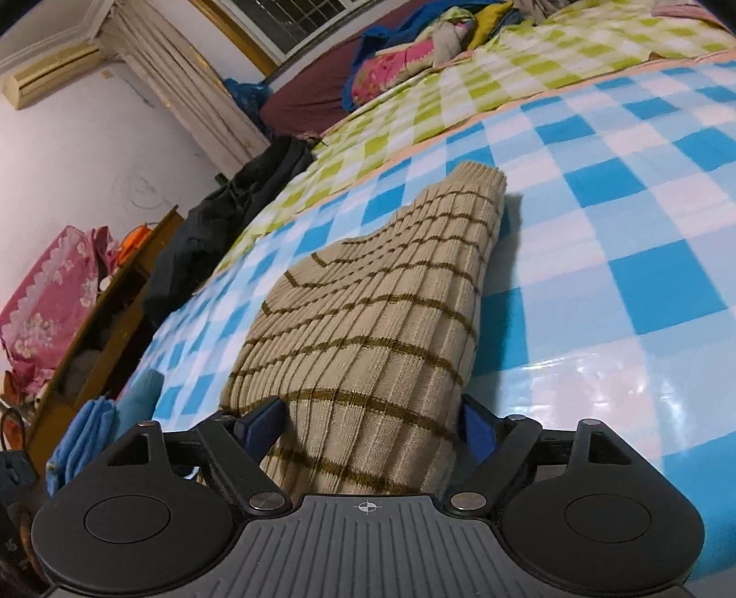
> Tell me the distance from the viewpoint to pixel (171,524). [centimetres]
Close to 4.4 centimetres.
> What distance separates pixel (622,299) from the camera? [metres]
0.141 metres.
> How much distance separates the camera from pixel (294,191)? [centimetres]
The camera is 71.1 centimetres from pixel (294,191).
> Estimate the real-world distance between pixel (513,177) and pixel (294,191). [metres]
approx 0.557 metres
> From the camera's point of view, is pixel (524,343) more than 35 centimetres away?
No
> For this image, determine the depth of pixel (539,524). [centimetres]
Around 4.8 centimetres.
